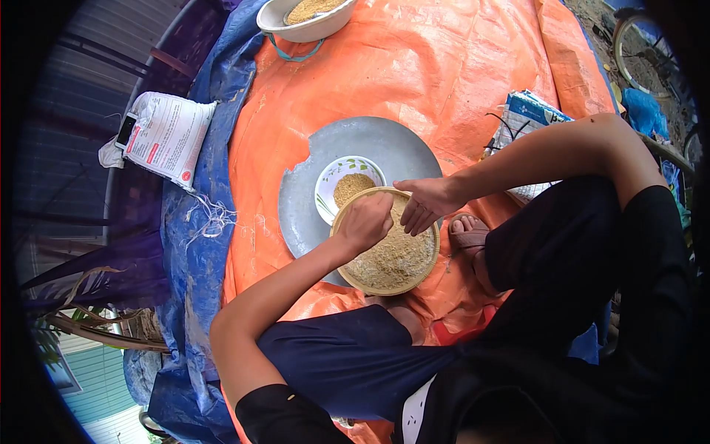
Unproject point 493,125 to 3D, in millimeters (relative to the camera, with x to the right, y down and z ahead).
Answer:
(395, -270, 570)

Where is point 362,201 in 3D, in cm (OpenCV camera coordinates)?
(-0.1, -2.2, 38.8)

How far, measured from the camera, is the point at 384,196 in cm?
39.7

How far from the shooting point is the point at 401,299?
0.622 metres

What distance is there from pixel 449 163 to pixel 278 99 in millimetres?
673

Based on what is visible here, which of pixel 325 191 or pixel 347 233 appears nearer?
pixel 347 233

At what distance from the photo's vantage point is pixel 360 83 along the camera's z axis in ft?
2.159

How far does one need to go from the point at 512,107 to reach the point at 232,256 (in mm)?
1050

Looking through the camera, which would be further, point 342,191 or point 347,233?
point 342,191

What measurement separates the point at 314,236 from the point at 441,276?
1.296 feet

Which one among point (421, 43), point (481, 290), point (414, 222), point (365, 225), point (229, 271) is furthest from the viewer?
point (229, 271)

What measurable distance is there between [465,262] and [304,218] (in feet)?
1.612

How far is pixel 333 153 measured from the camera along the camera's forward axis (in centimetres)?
69.6

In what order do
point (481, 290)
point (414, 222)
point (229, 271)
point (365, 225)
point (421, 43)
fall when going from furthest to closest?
point (229, 271), point (421, 43), point (481, 290), point (414, 222), point (365, 225)

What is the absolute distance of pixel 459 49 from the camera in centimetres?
59.7

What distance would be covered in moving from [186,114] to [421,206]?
0.977m

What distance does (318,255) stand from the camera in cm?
35.9

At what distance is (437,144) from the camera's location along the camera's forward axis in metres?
0.612

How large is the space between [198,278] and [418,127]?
945mm

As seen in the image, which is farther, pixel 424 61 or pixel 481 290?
pixel 424 61

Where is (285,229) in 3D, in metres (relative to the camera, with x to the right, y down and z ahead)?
(-0.239, 0.047, 0.673)

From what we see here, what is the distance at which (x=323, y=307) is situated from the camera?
65.0 centimetres

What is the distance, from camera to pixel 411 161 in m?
0.626
